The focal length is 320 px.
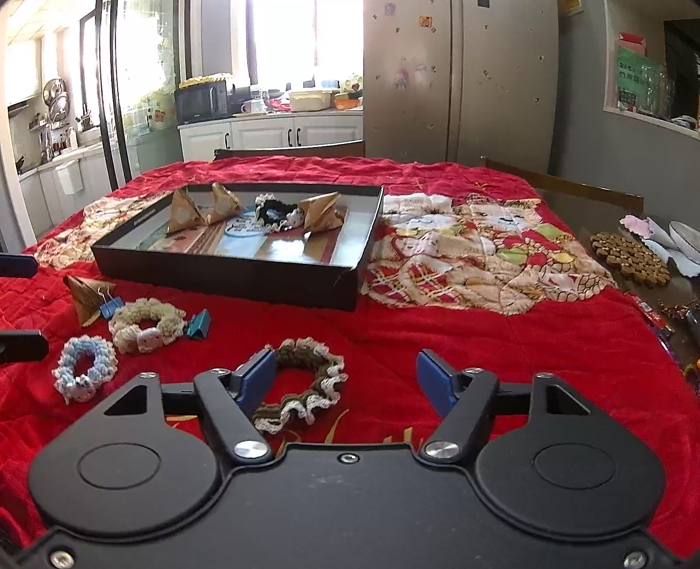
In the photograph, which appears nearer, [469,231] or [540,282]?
[540,282]

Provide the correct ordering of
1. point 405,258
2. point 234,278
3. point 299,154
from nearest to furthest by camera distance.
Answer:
point 234,278
point 405,258
point 299,154

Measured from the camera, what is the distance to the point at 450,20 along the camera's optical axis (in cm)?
105.0

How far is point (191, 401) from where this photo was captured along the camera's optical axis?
0.253ft

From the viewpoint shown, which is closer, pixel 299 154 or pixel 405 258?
pixel 405 258

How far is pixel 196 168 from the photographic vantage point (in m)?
0.673

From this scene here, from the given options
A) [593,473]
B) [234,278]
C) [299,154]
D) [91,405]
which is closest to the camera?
[593,473]

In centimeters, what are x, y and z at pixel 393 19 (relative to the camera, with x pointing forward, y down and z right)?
(109.8, -112.6, 20.4)

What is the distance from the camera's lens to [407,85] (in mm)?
1261

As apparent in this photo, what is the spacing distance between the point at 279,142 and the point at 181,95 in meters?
0.879

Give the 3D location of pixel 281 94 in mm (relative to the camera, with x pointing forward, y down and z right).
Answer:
(2032, -1280, -468)

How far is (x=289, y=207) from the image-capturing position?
0.410m

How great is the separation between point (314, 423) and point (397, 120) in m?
1.444

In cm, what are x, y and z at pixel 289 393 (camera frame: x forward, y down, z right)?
(19.5, 7.5, -3.7)

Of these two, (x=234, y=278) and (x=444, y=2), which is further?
(x=444, y=2)

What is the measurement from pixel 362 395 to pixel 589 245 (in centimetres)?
42.8

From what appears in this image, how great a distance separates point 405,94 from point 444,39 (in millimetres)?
328

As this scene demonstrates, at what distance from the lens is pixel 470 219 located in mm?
431

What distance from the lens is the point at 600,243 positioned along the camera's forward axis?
38.9 centimetres

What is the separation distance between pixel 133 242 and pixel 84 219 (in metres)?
0.274

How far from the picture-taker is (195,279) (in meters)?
0.282

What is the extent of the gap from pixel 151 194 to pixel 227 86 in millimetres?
1627

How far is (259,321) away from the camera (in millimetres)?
256
